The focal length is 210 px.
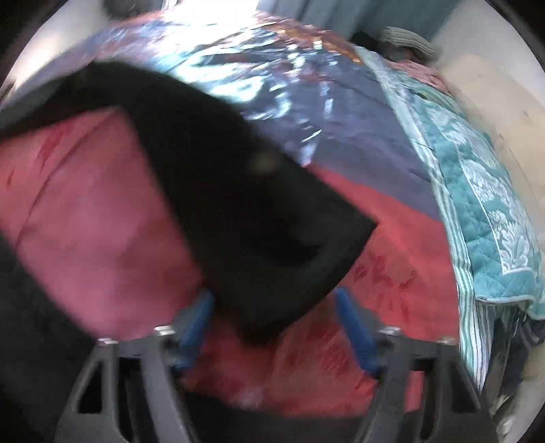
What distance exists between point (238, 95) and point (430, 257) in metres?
0.313

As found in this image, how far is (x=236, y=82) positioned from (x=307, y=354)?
1.107 ft

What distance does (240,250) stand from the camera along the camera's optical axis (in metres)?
0.133

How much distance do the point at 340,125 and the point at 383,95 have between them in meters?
0.325

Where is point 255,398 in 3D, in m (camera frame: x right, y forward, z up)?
(-0.011, 0.100, -0.100)

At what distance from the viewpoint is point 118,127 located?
158 millimetres

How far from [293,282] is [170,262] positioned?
0.264 ft

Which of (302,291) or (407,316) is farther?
(407,316)

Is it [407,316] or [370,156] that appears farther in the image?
[370,156]

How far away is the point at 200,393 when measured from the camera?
0.093 metres

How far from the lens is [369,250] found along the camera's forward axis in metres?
0.172

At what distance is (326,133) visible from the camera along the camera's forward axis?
0.242 meters

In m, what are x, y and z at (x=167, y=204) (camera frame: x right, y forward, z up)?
(-0.081, 0.142, 0.022)

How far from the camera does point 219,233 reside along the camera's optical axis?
0.136m

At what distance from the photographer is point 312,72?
35.3cm

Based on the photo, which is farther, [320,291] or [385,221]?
[385,221]

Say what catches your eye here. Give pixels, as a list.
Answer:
- teal quilt (484, 191)
- cream headboard (494, 95)

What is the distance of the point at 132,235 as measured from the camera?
0.410 feet
